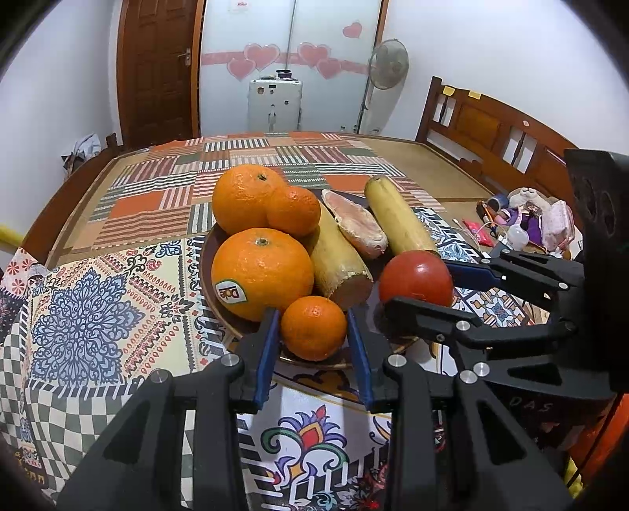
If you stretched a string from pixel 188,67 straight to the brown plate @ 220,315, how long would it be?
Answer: around 101.8 in
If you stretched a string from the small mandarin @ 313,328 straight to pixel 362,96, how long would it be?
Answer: around 91.4 in
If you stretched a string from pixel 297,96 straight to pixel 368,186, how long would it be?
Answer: around 59.9 in
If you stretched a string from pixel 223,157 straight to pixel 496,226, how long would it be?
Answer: around 41.3 in
